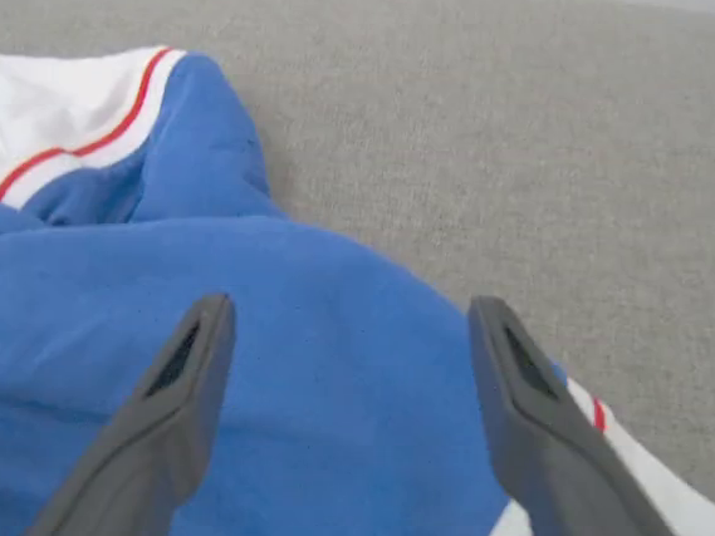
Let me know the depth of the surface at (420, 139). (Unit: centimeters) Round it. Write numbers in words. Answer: twenty-nine centimetres
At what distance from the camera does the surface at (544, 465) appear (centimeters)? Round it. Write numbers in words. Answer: eight centimetres
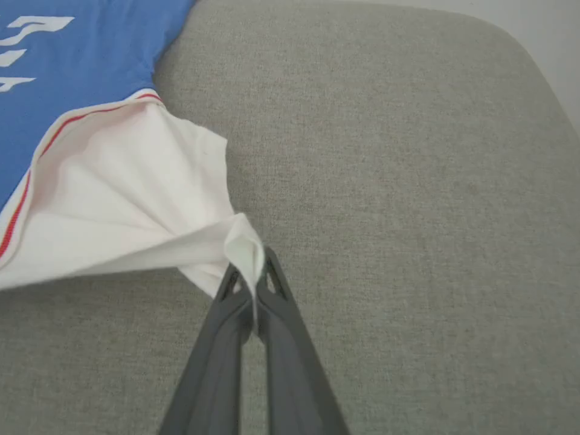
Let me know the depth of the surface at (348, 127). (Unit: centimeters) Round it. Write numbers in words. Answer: twenty-three centimetres
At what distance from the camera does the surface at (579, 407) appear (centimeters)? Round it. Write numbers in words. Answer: fourteen centimetres
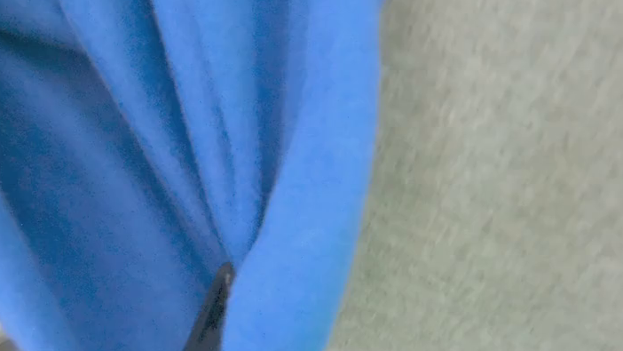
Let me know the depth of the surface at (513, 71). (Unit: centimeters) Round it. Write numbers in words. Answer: eleven centimetres
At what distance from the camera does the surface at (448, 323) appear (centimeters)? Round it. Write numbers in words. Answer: twelve centimetres
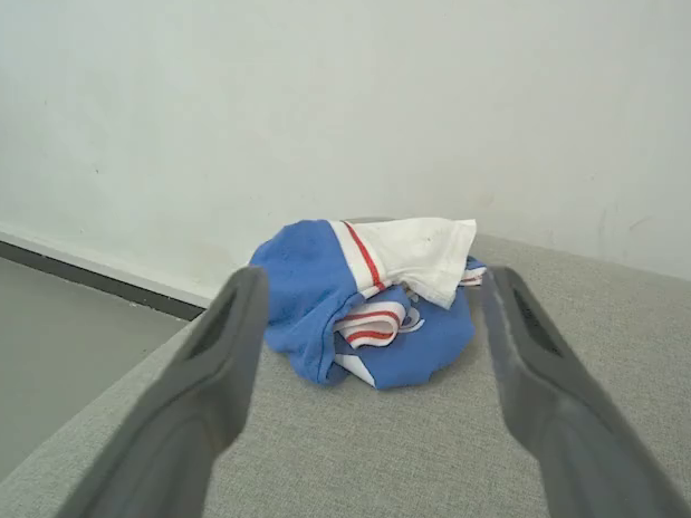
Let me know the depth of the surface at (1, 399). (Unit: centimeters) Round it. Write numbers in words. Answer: ninety-two centimetres
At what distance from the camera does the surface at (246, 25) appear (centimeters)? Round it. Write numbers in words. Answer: seventy-four centimetres
